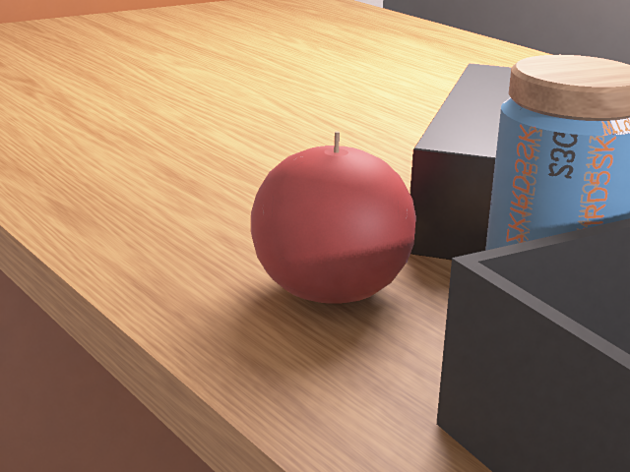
The camera is separated from the surface at (184, 93) by 34.2 in.
The extra depth of the surface at (474, 87) over the surface at (335, 259) is 7.7 in.
The photo places the surface at (521, 437) at a depth of 15.0 in.
The photo places the surface at (359, 226) at a depth of 19.1 in.
A string stretched from the surface at (184, 93) to the surface at (521, 437) would measure 21.8 in.
Relative to the camera, the surface at (484, 171) sits at a depth of 21.9 in.
The range from the camera to the surface at (304, 177) is 19.4 in.
